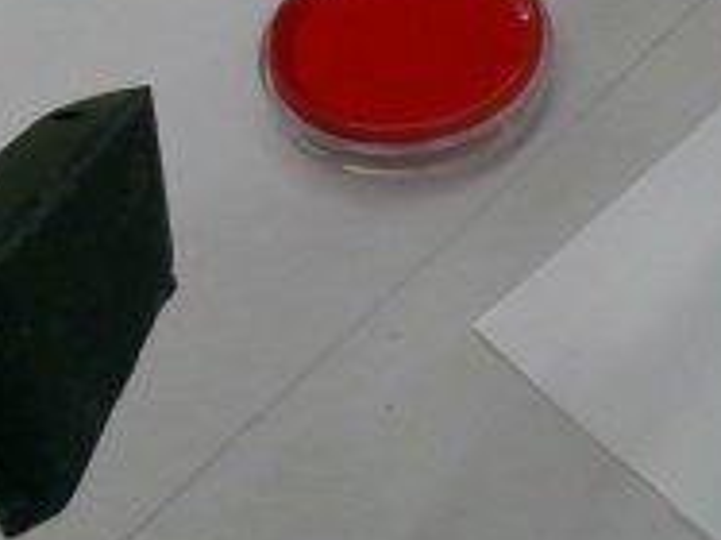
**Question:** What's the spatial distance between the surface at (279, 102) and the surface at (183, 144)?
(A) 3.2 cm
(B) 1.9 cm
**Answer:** (A) 3.2 cm

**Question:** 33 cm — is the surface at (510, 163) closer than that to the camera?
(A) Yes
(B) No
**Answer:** (A) Yes

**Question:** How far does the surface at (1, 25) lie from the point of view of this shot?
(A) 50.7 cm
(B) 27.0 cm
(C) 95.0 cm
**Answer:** (B) 27.0 cm

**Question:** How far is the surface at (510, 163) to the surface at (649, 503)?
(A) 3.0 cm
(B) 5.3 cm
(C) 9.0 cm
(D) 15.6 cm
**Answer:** (C) 9.0 cm

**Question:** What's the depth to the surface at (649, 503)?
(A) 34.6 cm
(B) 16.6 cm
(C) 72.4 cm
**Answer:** (B) 16.6 cm

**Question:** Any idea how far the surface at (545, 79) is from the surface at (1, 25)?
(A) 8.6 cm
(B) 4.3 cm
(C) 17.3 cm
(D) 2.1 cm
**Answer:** (C) 17.3 cm

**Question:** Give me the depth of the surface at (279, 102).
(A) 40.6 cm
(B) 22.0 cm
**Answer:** (B) 22.0 cm

